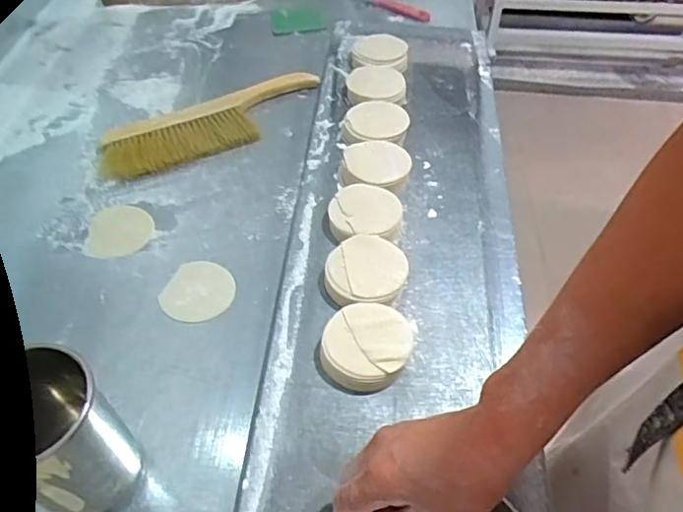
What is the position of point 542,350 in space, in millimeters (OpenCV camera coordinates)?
(135, 63, 372)

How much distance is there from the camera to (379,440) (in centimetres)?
40.5

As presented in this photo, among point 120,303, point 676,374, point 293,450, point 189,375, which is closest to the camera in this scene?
point 676,374

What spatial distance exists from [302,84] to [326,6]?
0.906ft

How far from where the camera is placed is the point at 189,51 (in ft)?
3.084

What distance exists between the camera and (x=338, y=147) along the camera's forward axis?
30.86 inches

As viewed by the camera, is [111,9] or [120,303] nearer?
[120,303]

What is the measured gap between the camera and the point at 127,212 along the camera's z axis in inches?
27.93

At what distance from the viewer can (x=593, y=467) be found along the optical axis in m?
0.555

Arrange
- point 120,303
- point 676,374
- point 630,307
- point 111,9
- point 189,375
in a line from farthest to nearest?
point 111,9
point 120,303
point 189,375
point 676,374
point 630,307

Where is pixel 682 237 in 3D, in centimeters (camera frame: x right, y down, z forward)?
(21.2, -1.1, 34.3)

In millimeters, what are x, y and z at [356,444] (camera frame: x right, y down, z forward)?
(14, 175, 512)

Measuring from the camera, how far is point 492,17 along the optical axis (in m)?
2.385

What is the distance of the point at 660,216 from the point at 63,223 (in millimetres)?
648

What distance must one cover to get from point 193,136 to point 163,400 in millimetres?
384

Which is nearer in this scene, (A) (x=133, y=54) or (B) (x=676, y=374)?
(B) (x=676, y=374)

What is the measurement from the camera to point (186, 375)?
22.40 inches

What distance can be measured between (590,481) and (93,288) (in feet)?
1.899

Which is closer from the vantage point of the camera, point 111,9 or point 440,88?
point 440,88

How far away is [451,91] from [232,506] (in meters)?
0.669

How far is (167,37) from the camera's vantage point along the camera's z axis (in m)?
0.950

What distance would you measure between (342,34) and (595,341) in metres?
0.798

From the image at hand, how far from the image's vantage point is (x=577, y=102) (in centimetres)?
252.6
